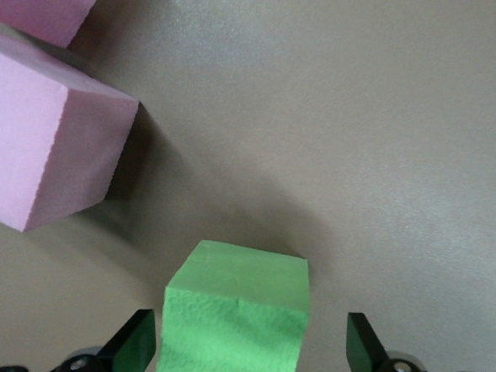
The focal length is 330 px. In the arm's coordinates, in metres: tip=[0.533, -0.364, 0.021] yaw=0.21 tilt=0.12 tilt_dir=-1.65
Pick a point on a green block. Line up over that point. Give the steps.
Green block: pixel (233, 330)
Where the gripper would land: (251, 328)
Gap right in the picture ≈ -0.004 m
Gap up in the picture ≈ 0.020 m
Picture right, in the arm's axes = (cos(yaw), sin(yaw)) = (cos(0.21), sin(0.21)) = (0.978, 0.208)
Picture up, in the arm's axes = (-sin(yaw), cos(yaw)) = (-0.208, 0.978)
Move = gap right × picture right + gap up × picture up = -0.004 × (0.978, 0.208) + 0.020 × (-0.208, 0.978) = (-0.008, 0.019) m
New position = tip + move = (0.533, -0.364) + (-0.008, 0.019) = (0.525, -0.345) m
Length of the move = √((-0.008)² + 0.019²) = 0.021 m
Lined up to begin with (within 0.02 m)? 0.021 ≥ 0.02, so no
